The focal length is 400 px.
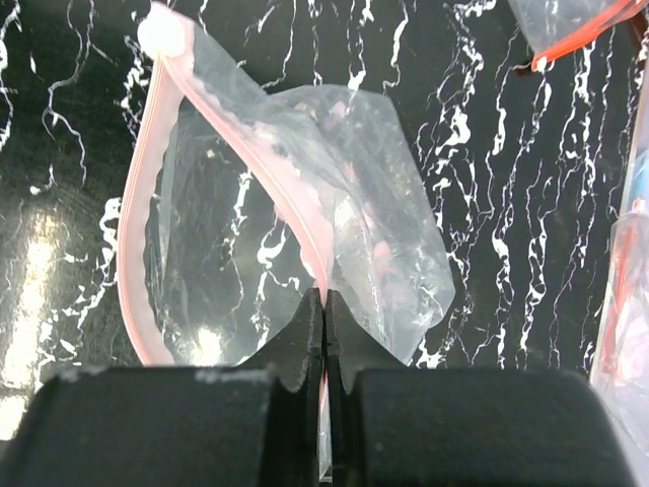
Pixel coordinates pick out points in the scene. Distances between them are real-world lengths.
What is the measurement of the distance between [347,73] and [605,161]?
35.7 centimetres

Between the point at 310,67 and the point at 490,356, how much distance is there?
0.365 m

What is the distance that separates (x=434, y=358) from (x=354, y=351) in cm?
36.9

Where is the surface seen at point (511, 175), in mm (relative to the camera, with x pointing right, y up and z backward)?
(208, 83, -450)

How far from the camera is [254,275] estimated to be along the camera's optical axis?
36.3 cm

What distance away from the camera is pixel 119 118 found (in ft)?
1.054

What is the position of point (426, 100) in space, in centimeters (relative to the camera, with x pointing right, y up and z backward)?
(10.1, 15.2, -41.0)

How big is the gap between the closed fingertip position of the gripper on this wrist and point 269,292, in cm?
22.6

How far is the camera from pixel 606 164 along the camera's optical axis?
0.497 metres

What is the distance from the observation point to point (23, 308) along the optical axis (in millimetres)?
307

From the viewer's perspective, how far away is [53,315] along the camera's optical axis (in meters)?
0.313

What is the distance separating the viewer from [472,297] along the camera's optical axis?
44.0 centimetres

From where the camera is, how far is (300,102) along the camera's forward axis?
368 mm

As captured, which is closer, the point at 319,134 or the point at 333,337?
the point at 333,337

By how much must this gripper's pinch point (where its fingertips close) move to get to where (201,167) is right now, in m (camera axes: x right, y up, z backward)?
(-0.110, 0.090, -0.199)

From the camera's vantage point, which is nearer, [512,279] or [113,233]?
[113,233]

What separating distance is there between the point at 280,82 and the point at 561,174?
1.141 feet

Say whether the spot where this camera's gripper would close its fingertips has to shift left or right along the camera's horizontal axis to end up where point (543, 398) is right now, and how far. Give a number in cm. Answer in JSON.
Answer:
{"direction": "right", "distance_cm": 2.0}

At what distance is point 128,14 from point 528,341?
52.4 centimetres

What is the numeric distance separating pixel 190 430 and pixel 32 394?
373 millimetres

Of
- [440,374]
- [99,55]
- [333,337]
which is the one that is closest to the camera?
[440,374]

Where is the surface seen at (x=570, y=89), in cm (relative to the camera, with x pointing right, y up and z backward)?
(29.1, 19.0, -47.2)

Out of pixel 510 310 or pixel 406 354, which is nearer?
pixel 406 354

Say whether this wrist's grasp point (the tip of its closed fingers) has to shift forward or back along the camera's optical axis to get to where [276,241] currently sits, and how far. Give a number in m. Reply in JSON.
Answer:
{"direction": "forward", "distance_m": 0.218}

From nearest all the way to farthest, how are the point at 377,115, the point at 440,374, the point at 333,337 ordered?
the point at 440,374 → the point at 333,337 → the point at 377,115

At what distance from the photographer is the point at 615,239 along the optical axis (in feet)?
1.620

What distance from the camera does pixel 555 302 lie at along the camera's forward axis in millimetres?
479
